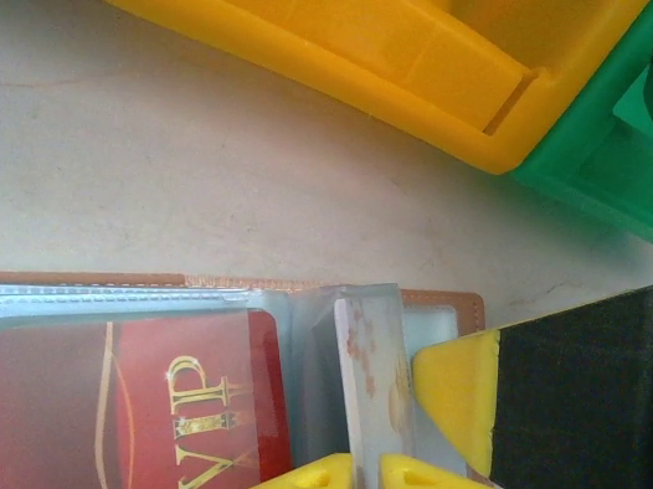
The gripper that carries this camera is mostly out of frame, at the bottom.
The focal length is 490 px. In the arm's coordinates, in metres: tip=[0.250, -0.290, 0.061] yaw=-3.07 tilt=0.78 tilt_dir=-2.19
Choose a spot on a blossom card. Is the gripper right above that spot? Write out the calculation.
Blossom card: at (368, 360)
Where the gripper would land: (304, 455)
Gap right in the picture ≈ 0.007 m
Gap up in the picture ≈ 0.023 m
Picture right, in the arm's axes = (cos(yaw), sin(yaw)) = (cos(-3.07), sin(-3.07)) = (-0.997, -0.072)
Picture up, in the arm's axes = (-sin(yaw), cos(yaw)) = (0.072, -0.997)
Move = gap right × picture right + gap up × picture up = 0.007 × (-0.997, -0.072) + 0.023 × (0.072, -0.997) = (-0.005, -0.023) m
New position = tip + move = (0.250, -0.290) + (-0.005, -0.023) = (0.245, -0.313) m
Length of the move = √((-0.005)² + (-0.023)²) = 0.024 m
Lined up (within 0.02 m)? 0.024 ≥ 0.02, so no
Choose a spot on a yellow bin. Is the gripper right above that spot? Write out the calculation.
Yellow bin: at (371, 62)
Where the gripper would land: (304, 455)
Gap right in the picture ≈ 0.007 m
Gap up in the picture ≈ 0.092 m
Picture right, in the arm's axes = (cos(yaw), sin(yaw)) = (cos(-3.07), sin(-3.07)) = (-0.997, -0.072)
Picture up, in the arm's axes = (-sin(yaw), cos(yaw)) = (0.072, -0.997)
Move = gap right × picture right + gap up × picture up = 0.007 × (-0.997, -0.072) + 0.092 × (0.072, -0.997) = (0.000, -0.092) m
New position = tip + move = (0.250, -0.290) + (0.000, -0.092) = (0.250, -0.382) m
Length of the move = √(0.000² + (-0.092)²) = 0.092 m
Lined up (within 0.02 m)? 0.092 ≥ 0.02, so no
